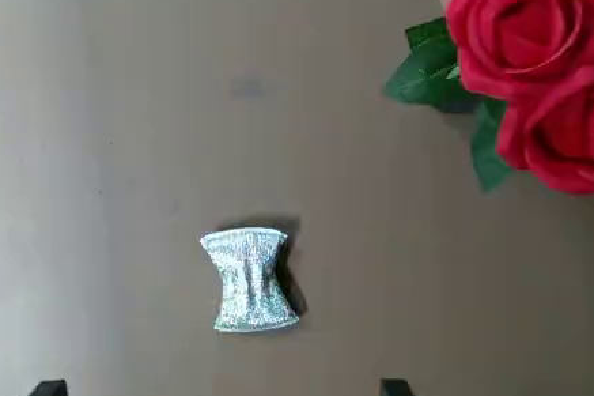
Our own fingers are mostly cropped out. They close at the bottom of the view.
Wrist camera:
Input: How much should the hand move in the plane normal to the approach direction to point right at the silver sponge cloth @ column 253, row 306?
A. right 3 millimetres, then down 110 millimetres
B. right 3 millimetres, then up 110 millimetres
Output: A
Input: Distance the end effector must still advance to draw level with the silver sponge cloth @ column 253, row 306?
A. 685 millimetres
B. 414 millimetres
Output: B
